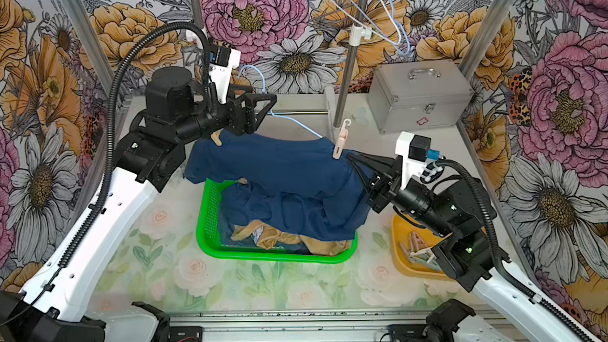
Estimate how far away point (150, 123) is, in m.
0.512
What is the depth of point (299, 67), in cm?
119.0
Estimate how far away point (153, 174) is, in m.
0.474
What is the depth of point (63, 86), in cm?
96.3
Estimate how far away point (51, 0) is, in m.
0.909
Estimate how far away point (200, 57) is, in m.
0.546
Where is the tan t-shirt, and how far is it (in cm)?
(266, 238), 80.4 cm
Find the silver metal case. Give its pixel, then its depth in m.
(427, 101), 1.049 m
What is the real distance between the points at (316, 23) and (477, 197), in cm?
75.3
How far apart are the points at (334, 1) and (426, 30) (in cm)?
31.4
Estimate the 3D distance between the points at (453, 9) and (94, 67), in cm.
111.4
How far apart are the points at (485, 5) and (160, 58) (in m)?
1.002
